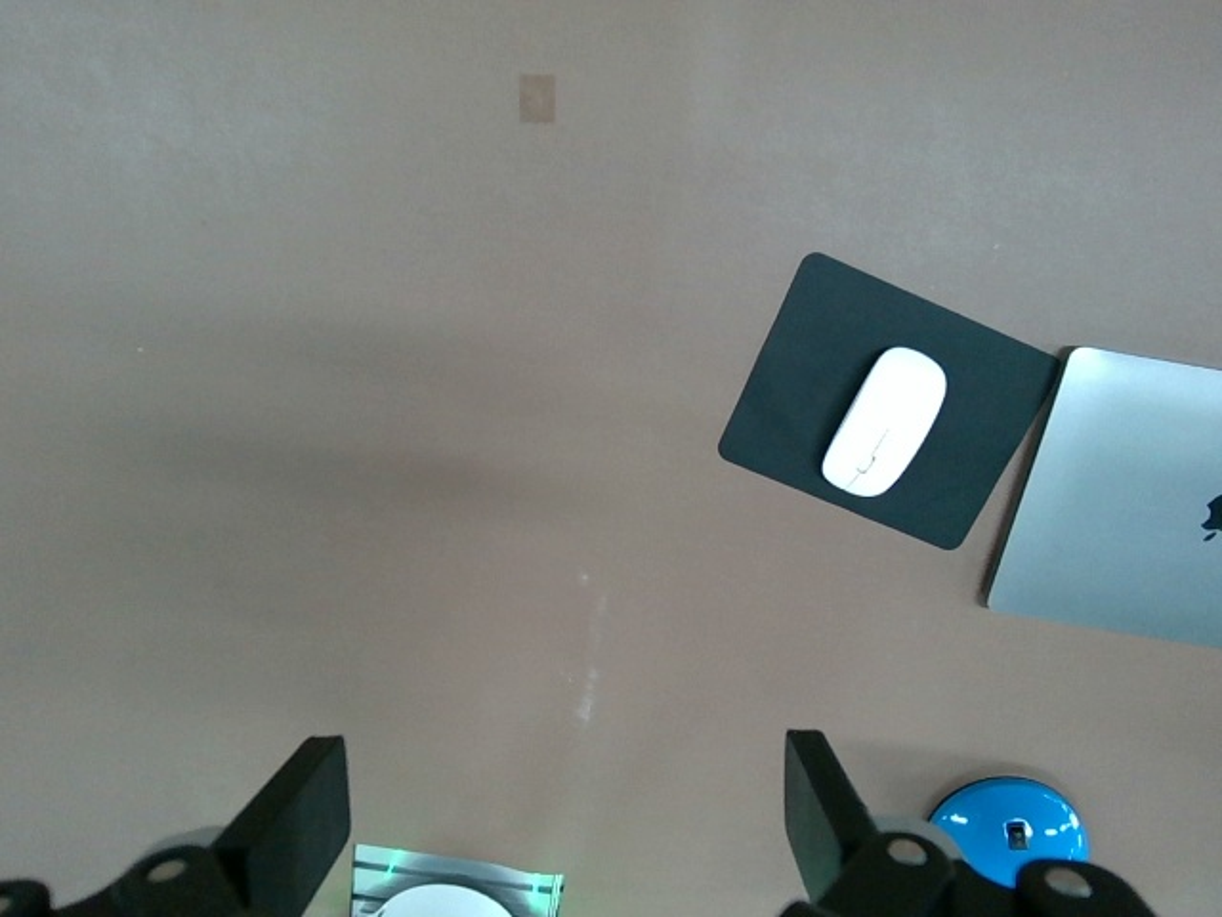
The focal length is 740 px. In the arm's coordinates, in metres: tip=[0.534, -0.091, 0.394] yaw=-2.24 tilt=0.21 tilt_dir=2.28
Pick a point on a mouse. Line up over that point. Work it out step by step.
Mouse: pixel (892, 411)
Spot straight below the gripper: (624, 390)
Offset right in the image ≈ 0.190 m
Offset up in the image ≈ -0.013 m
Image right, in the arm's axes = (cos(yaw), sin(yaw)) = (cos(-2.24), sin(-2.24)) = (-0.620, -0.784)
Image up, in the arm's axes = (-sin(yaw), cos(yaw)) = (0.784, -0.620)
Move = offset right × image right + offset up × image up = 0.190 × (-0.620, -0.784) + (-0.013) × (0.784, -0.620) = (-0.128, -0.141) m
New position = tip + move = (0.534, -0.091) + (-0.128, -0.141) = (0.406, -0.232) m
Length of the move = √((-0.128)² + (-0.141)²) = 0.190 m
Already lined up (within 0.02 m)? 0.190 ≥ 0.02, so no
